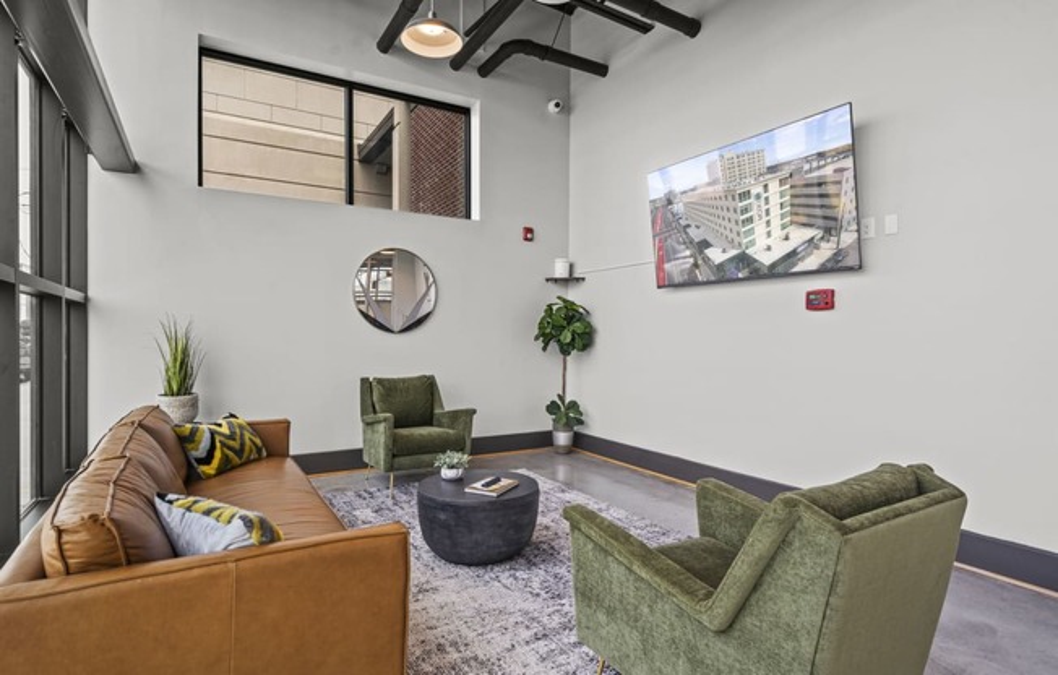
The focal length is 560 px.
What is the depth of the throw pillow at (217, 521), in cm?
156.4
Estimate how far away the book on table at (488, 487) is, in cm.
311.5
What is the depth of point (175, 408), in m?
4.176
